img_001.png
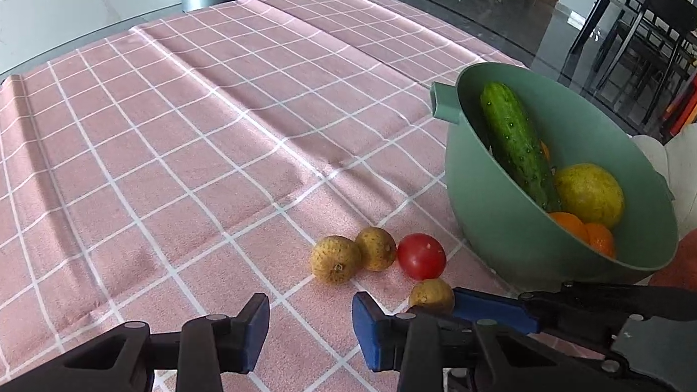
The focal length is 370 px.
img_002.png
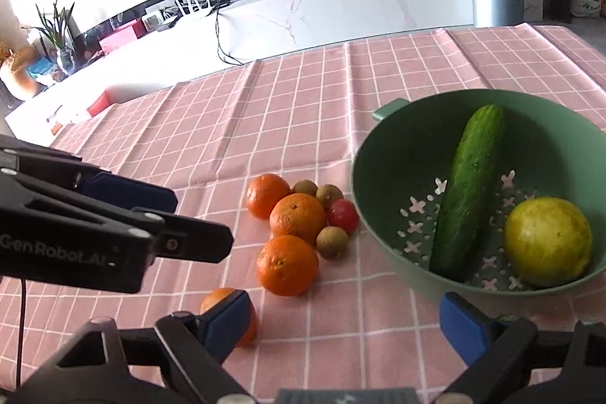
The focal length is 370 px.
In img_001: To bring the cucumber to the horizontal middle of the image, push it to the left.
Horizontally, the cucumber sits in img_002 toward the right.
